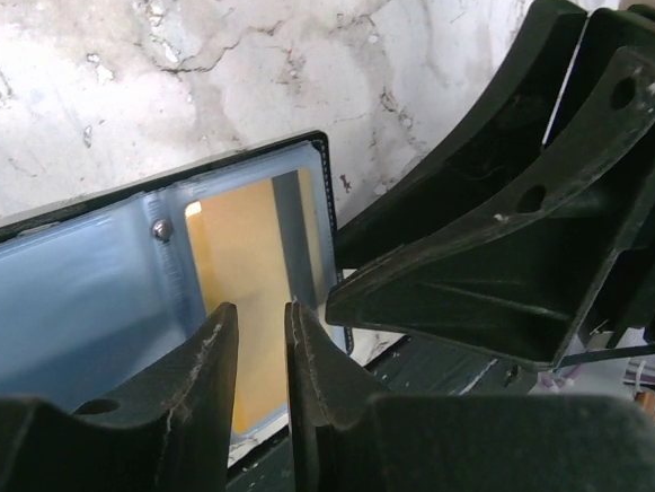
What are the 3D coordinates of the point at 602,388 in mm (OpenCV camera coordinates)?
(326, 170, 603)

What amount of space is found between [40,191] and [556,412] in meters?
0.132

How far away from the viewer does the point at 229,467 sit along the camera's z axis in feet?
0.624

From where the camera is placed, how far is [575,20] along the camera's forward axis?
0.157 meters

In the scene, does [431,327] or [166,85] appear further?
[431,327]

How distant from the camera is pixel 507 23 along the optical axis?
0.309m

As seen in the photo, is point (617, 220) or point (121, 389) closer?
point (121, 389)

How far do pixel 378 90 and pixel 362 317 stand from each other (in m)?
0.107

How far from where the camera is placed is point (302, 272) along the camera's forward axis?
190mm

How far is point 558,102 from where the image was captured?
6.77 inches

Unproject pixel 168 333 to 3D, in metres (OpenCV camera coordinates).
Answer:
(-0.052, 0.028, 0.155)

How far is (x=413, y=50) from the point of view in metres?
0.241

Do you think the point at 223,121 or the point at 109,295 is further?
the point at 223,121

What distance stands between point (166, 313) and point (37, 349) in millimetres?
39

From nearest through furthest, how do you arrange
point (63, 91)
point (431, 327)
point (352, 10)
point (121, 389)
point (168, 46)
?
1. point (121, 389)
2. point (63, 91)
3. point (168, 46)
4. point (431, 327)
5. point (352, 10)

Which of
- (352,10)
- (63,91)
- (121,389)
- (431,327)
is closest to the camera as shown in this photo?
(121,389)

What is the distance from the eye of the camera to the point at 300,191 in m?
0.183

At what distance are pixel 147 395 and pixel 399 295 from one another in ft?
0.368

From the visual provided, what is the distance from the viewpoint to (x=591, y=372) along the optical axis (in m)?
0.553

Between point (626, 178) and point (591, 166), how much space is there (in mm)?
14

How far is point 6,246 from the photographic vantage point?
11.7cm

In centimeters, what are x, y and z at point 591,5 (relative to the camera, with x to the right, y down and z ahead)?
(21.1, -19.4, 41.0)
